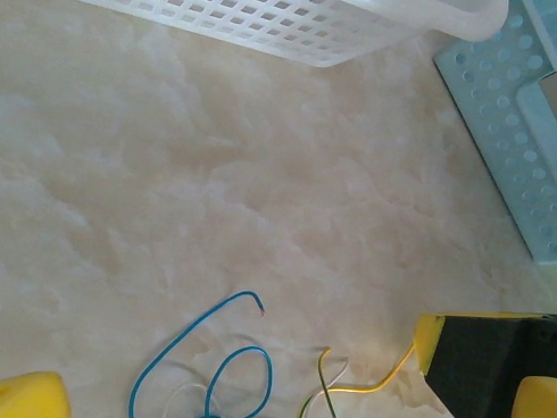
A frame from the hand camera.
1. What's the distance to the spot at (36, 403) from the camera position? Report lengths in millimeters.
about 83 mm
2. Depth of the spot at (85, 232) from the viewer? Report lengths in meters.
about 0.200 m
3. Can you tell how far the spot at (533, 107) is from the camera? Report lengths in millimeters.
about 302 mm
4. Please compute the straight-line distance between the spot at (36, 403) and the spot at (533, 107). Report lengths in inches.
about 12.9 in
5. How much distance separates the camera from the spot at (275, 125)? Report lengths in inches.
about 10.5 in
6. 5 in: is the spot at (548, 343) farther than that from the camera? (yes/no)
yes
